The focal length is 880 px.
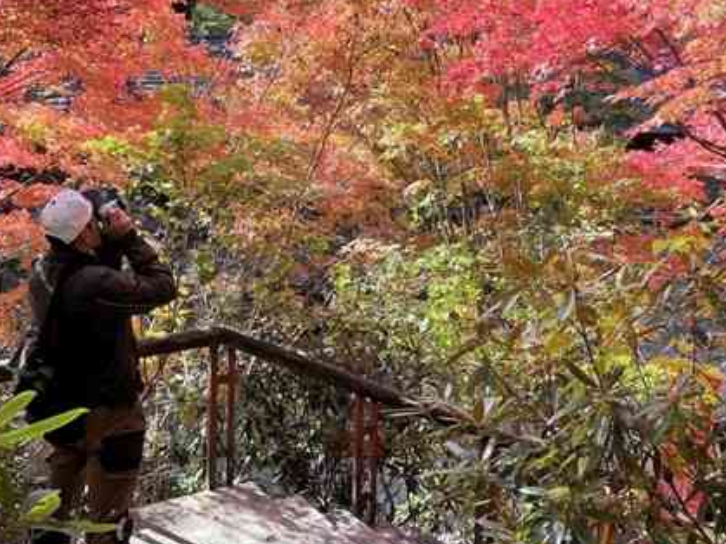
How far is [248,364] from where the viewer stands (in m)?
5.71

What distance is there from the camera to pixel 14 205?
864 centimetres

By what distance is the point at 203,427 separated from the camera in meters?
5.84

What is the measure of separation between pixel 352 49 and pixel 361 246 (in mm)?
1706

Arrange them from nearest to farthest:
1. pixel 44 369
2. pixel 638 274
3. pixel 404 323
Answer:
pixel 638 274 < pixel 44 369 < pixel 404 323

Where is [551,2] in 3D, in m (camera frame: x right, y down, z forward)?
(1.32, -1.88, 6.01)

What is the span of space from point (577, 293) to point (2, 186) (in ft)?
25.4

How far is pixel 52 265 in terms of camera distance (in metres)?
3.33

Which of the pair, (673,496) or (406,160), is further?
(406,160)

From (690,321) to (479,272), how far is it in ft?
13.0

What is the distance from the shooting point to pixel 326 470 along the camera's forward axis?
559cm

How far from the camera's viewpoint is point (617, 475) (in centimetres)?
201

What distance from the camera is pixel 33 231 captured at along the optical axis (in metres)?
7.34

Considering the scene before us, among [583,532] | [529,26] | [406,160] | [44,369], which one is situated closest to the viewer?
[583,532]

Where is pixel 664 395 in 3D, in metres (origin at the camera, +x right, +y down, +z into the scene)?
(0.66, 0.26, 1.98)

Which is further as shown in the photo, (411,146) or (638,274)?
(411,146)

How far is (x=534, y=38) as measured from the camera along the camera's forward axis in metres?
6.57

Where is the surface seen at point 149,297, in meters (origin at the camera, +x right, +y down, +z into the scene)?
(-0.80, 0.09, 3.32)

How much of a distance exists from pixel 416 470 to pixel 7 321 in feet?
11.8

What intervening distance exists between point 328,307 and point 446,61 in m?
3.03

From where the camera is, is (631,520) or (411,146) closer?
(631,520)

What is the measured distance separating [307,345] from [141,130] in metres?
2.23

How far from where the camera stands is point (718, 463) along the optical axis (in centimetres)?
203
